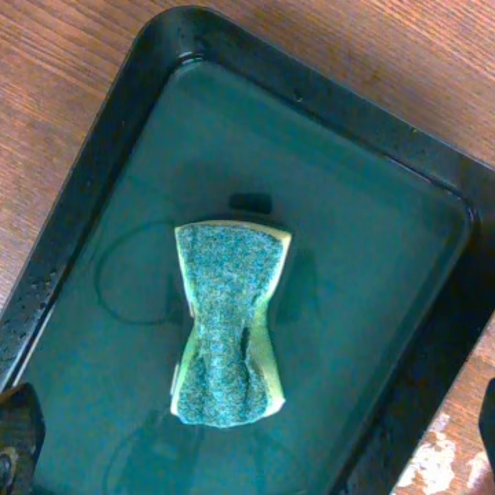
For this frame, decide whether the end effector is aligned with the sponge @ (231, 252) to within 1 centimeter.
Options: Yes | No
No
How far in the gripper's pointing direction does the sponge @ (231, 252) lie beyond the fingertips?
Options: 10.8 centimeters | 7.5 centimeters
10.8 centimeters
